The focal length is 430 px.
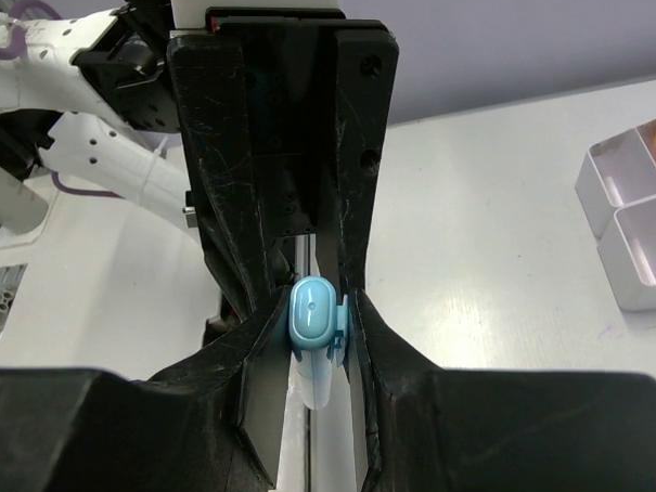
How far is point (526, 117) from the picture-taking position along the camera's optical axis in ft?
2.079

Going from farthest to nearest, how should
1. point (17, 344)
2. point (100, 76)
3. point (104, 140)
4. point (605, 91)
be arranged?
1. point (17, 344)
2. point (605, 91)
3. point (104, 140)
4. point (100, 76)

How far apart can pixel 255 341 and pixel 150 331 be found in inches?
22.85

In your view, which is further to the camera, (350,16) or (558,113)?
(558,113)

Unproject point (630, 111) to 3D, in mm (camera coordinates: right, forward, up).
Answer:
(434, 593, 194)

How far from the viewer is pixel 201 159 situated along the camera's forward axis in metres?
0.141

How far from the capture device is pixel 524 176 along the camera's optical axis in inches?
23.01

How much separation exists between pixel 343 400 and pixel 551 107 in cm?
52.2

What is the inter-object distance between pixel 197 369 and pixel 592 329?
0.507 meters

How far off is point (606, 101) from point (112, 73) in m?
0.658

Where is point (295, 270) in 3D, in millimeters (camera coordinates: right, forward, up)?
(-45, 594, -34)

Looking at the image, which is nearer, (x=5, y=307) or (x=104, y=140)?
(x=104, y=140)

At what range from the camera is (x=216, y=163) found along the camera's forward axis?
0.466 feet

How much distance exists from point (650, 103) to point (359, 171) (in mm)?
651

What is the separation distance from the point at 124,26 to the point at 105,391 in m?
0.298

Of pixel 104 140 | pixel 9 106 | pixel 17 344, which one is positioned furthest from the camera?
pixel 17 344

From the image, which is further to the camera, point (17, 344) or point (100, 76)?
point (17, 344)

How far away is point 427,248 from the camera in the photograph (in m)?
0.567

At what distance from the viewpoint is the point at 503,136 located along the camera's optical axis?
62.7 cm

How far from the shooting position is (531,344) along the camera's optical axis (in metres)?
0.474

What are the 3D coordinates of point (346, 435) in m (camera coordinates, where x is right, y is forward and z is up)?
(0.021, 0.479, -0.213)

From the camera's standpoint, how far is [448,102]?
2.327ft

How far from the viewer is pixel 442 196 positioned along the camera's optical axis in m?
0.600
